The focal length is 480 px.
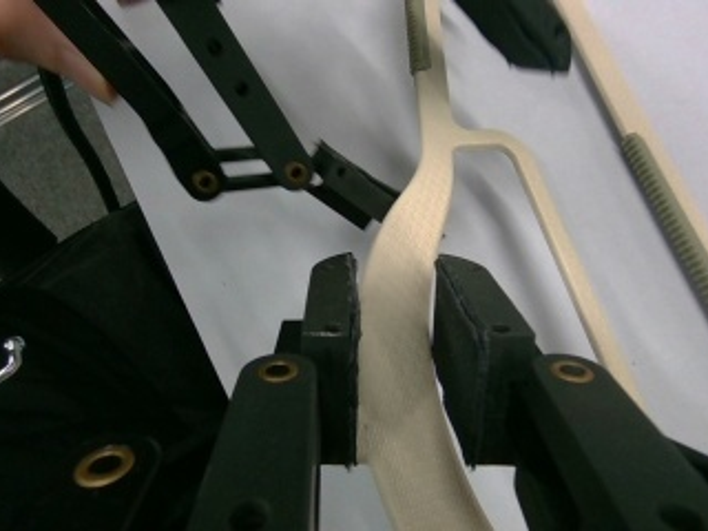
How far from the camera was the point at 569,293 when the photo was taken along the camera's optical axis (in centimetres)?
15.0

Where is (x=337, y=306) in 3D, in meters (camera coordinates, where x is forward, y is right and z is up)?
(0.081, -0.003, -0.007)

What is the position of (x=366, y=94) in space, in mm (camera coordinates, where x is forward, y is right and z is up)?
(190, 5, 68)

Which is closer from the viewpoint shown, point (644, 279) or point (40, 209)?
point (644, 279)

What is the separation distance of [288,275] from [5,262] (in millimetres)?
384

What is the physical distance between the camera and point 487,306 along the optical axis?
0.078 m

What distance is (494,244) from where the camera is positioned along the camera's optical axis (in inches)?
6.28

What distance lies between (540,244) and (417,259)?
0.251 feet

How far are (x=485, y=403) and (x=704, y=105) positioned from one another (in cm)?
16.1

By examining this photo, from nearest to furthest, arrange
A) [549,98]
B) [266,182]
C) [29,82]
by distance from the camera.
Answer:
[266,182] → [549,98] → [29,82]

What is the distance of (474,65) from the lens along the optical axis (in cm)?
18.9

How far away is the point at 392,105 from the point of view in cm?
18.7

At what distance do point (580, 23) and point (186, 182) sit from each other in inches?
6.59

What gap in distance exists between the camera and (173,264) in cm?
17.4

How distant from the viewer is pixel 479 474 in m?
0.130

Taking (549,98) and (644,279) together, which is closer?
(644,279)

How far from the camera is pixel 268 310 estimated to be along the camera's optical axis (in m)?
0.161
